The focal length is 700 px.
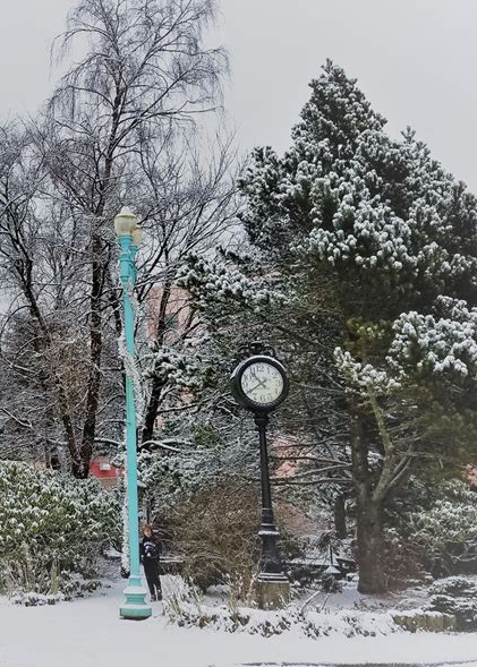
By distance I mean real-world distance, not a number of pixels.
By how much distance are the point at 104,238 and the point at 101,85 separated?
3.15 m

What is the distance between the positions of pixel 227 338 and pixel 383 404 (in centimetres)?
268

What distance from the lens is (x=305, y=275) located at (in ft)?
34.9

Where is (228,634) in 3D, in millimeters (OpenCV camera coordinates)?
(-110, 3272, 7597)

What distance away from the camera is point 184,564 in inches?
422

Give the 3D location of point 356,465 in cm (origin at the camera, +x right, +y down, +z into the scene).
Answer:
(187, 210, 1108)

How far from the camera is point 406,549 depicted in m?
11.1

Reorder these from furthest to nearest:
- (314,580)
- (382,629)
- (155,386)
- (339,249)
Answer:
(155,386) > (314,580) > (339,249) > (382,629)

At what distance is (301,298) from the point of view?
35.1 ft

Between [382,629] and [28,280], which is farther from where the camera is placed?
[28,280]

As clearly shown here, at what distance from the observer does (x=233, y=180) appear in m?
15.1

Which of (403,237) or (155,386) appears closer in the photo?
(403,237)

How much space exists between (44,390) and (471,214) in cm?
873

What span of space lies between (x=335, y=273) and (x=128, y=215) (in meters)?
2.97

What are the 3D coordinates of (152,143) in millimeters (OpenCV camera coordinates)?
(-1753, -3875, 14218)

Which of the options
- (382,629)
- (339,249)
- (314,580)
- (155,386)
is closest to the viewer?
(382,629)

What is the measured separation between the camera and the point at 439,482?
11.1 metres

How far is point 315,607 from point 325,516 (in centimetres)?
483

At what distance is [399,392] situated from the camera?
9099mm

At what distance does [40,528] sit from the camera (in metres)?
10.4

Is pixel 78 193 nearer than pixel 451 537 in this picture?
No

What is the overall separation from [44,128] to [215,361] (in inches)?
244

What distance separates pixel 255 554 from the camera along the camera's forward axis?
1018 centimetres
